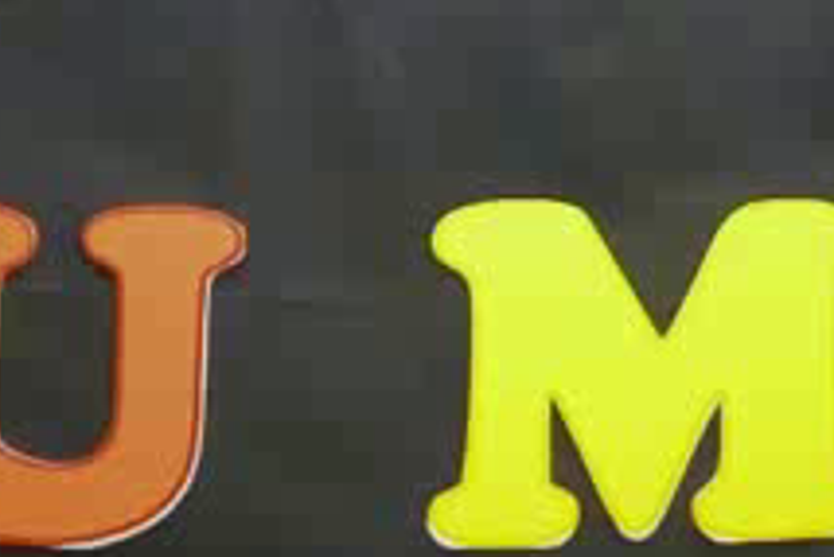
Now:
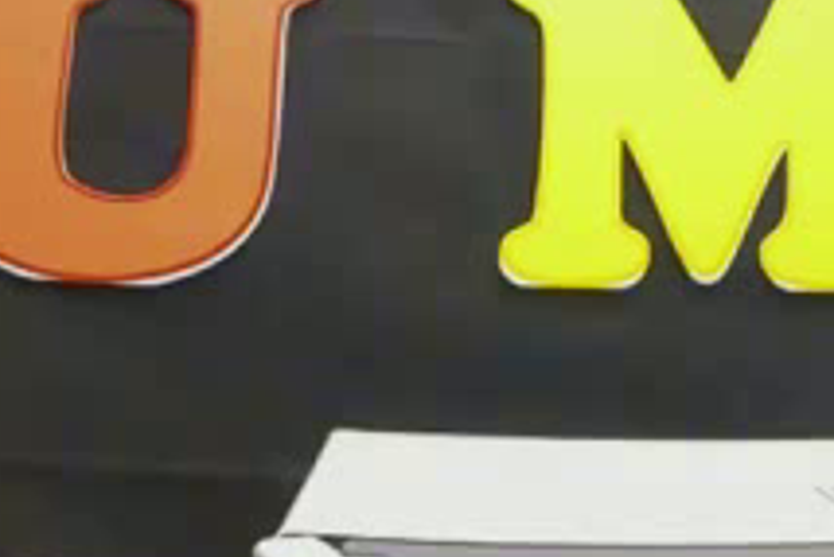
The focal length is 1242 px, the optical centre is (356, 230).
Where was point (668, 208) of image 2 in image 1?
[598, 466]
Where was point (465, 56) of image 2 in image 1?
[391, 318]
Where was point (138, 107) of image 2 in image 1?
[65, 375]
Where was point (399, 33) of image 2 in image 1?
[323, 295]
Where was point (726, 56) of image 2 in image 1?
[659, 309]
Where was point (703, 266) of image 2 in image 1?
[634, 523]
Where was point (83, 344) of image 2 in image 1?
out of view
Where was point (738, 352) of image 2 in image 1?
out of view
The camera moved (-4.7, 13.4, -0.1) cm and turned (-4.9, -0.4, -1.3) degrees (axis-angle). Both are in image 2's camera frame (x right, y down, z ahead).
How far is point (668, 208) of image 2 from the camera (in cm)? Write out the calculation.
Same point in image 1: (598, 466)
Lens distortion: too large to triangulate
Depth: about 85.8 cm
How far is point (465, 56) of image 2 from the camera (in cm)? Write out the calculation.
Same point in image 1: (391, 318)
Lens distortion: too large to triangulate
Depth: about 88.0 cm
